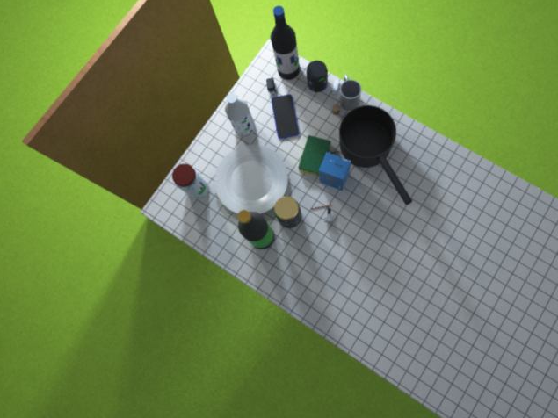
Out of the bottle at (285, 46) and point (64, 192), closest to the camera is the bottle at (285, 46).
The depth of the box at (334, 171) is one hundred twenty-seven centimetres.
From where the picture was taken, point (341, 71) is about two hundred fifteen centimetres away.
The range from the camera to point (284, 222) is one hundred twenty-eight centimetres.
Along the camera's viewing axis, point (89, 53) is two hundred thirty-three centimetres out.
Point (361, 167) sits one hundred thirty-eight centimetres from the camera.
